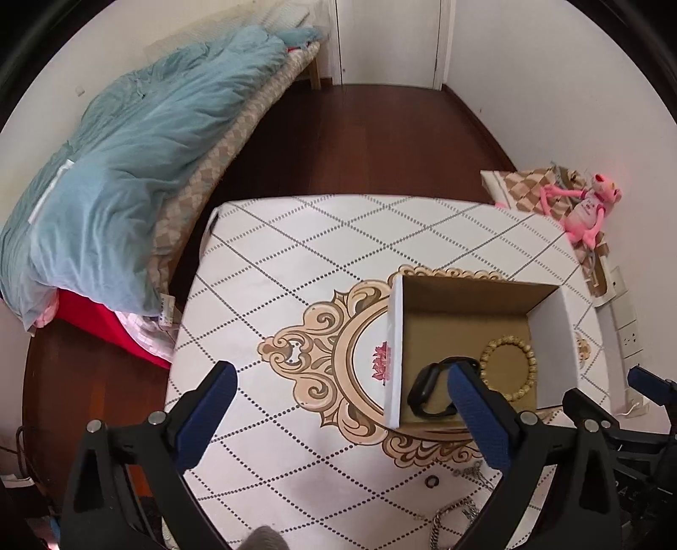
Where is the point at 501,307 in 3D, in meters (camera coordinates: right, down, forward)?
(0.171, 0.021, 0.239)

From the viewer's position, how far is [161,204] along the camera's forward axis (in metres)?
0.336

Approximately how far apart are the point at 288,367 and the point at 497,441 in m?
0.213

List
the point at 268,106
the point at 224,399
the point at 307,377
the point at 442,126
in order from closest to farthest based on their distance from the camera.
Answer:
1. the point at 224,399
2. the point at 307,377
3. the point at 268,106
4. the point at 442,126

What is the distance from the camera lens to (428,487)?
7.05 inches

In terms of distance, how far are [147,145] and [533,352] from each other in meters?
0.623

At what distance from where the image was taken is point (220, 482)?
18.5 centimetres

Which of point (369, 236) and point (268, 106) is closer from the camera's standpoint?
point (369, 236)

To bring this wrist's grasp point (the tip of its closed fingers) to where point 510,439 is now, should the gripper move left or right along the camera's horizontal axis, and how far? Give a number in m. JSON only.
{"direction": "right", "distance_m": 0.051}

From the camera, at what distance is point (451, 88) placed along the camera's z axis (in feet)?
4.972

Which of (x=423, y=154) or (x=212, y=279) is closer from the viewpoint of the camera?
(x=212, y=279)

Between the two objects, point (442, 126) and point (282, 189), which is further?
point (442, 126)

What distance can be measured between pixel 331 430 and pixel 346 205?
27.9cm

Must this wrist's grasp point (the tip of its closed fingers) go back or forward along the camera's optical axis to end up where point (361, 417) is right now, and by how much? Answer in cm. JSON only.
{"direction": "forward", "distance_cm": 8.9}

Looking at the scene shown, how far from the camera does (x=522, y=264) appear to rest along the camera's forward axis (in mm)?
287

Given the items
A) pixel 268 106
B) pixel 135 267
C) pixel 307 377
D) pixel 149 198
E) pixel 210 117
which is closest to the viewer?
pixel 307 377

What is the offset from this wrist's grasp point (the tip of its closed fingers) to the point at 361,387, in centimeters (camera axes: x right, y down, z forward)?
(2.0, 6.0, 10.3)

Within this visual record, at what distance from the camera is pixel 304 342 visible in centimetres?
25.8

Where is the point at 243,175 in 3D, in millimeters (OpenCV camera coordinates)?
(-467, -541, 1106)

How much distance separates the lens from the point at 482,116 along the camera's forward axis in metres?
1.180

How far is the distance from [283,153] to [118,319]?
1131 millimetres

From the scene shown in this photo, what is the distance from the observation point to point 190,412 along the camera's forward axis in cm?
6.8

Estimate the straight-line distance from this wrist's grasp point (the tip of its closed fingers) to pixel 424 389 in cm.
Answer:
11.6

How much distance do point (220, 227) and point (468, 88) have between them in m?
1.904

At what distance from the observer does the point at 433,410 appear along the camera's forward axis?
0.701 feet

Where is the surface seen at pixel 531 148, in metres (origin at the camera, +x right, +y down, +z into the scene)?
(0.855, -0.626, 0.804)

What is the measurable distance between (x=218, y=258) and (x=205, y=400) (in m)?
0.275
